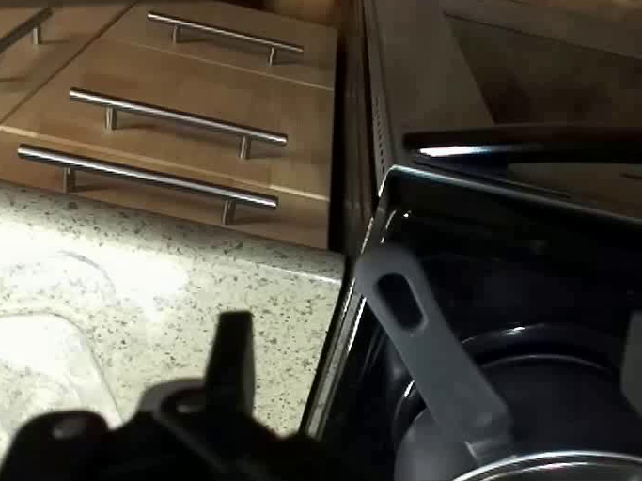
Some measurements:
The camera's distance to point [20, 33] comes out to 74 cm.
Along the camera's viewing axis, point [534, 147] is 47 cm out.
In this photo, of point [217, 186] and point [484, 475], the more distant one is point [217, 186].
The distance between the lens and point [250, 296] is 49 cm.
From the camera, point [21, 191] is more distant than point [402, 264] by 18 cm.
The estimated distance from point [402, 264] to point [20, 33] is 61 cm.
